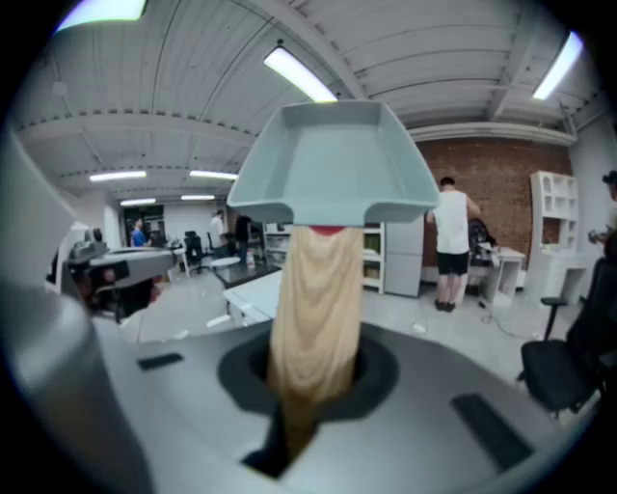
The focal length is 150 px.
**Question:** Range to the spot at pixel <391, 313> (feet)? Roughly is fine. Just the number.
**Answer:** 5

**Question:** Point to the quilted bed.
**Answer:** quilted bed not visible

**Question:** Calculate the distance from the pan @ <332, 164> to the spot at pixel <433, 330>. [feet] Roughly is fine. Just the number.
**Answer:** 6

